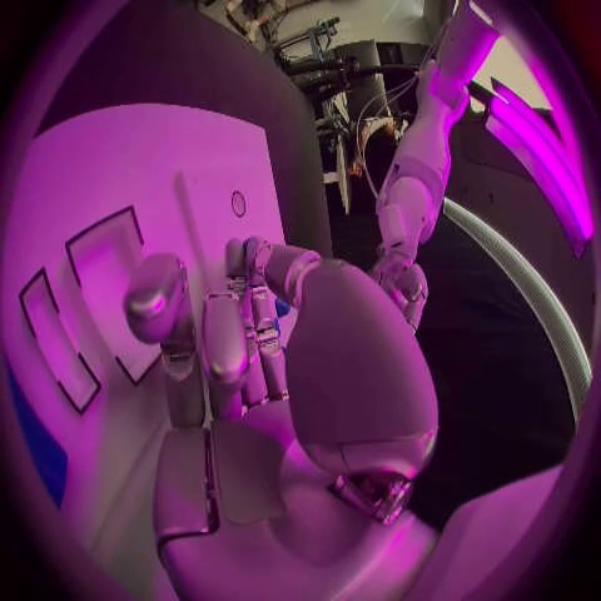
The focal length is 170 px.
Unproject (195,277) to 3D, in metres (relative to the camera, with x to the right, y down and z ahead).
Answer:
(-0.080, -0.015, 0.121)

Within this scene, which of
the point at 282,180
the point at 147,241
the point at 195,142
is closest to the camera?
the point at 147,241

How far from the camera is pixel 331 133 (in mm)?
1110

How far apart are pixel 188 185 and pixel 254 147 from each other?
12.0 cm

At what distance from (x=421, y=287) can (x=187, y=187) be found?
28.6cm

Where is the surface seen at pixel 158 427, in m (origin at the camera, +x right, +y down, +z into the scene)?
(-0.097, 0.072, 0.083)

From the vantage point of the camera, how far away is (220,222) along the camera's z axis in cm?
13.9

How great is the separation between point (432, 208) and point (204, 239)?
0.324 metres

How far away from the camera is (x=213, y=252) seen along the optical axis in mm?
133

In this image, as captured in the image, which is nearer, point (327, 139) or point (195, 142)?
point (195, 142)

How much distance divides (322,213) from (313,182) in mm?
109

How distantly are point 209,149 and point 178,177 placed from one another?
0.044 m

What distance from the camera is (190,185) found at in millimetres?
107

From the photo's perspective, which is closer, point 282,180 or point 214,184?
point 214,184

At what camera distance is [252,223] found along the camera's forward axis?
183mm

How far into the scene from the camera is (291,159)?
29.1 cm

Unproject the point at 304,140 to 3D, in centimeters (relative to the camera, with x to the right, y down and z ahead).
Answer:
(2.4, -33.2, 36.5)

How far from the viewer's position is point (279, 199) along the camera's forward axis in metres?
0.254

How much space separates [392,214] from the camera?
0.718ft

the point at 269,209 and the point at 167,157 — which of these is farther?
the point at 269,209

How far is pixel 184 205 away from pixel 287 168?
0.755 ft

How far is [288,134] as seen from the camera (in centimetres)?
27.8

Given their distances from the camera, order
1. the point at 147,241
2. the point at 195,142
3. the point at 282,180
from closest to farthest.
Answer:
the point at 147,241, the point at 195,142, the point at 282,180
